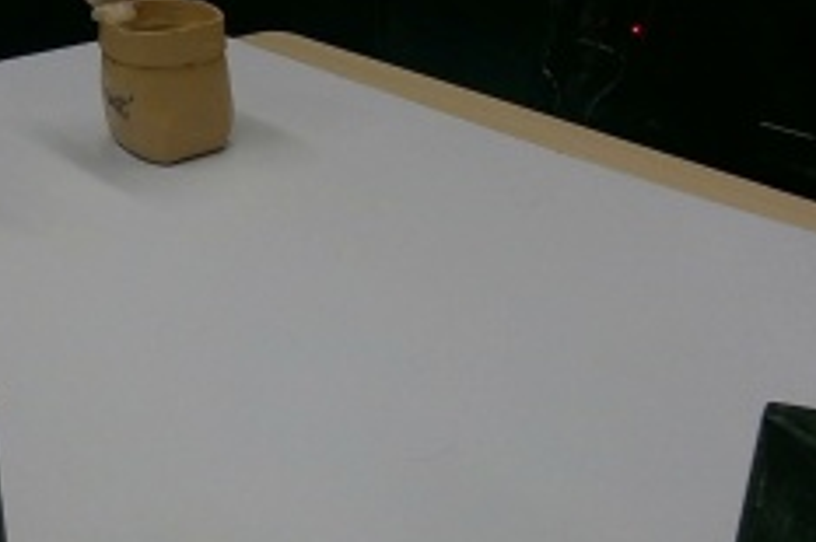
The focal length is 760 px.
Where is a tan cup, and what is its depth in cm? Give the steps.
Location: (166, 92)
Edge pixels: (102, 85), (224, 73)
Size in the image = √((224 − 102)² + (85 − 73)²) = 123 px
True size ≈ 7.1 cm
Distance from the camera = focal length × true size / size in the image = 760 × 7.1 / 123 = 43.9 cm
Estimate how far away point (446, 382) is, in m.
0.29
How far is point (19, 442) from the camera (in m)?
0.27
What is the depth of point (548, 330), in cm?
32.1
